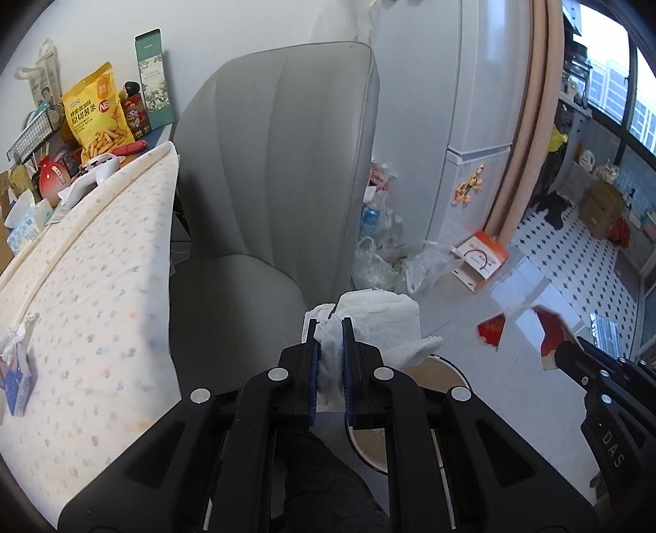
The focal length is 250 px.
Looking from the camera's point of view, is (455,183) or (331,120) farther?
(455,183)

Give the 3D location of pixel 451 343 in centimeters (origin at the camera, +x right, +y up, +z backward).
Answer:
(47.4, -30.9, -85.3)

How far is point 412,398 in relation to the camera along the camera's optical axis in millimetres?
63

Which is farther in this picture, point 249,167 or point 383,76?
point 383,76

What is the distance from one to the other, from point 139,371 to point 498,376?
1.06 metres

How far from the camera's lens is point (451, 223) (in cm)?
87.6

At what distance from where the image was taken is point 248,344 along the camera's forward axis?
0.44m

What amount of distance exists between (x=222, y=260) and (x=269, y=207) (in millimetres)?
209

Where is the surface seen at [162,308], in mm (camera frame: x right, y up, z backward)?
(-137, -38, -174)

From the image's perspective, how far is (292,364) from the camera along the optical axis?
0.280 ft

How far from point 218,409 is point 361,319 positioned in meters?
0.08

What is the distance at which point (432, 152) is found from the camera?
0.73 metres

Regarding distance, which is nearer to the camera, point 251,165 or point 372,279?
point 251,165

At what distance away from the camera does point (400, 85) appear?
0.69 meters

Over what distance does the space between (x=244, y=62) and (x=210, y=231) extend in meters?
0.40

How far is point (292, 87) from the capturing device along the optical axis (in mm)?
333

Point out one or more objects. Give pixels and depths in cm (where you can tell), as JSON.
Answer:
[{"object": "yellow snack bag", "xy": [99, 111]}, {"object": "grey padded chair", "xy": [267, 164], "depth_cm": 43.1}, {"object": "crumpled white tissue", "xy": [386, 320], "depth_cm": 12.7}, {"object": "round white bin", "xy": [449, 368]}, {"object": "dotted cloth", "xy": [82, 267]}]

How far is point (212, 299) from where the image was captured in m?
0.51
